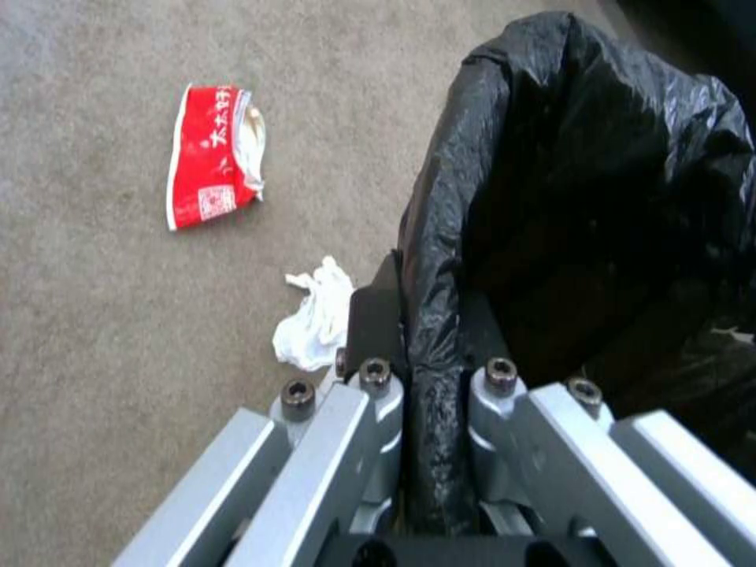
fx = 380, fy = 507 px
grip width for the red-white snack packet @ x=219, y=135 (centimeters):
10
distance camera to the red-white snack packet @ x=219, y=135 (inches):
17
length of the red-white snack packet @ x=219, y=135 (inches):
6
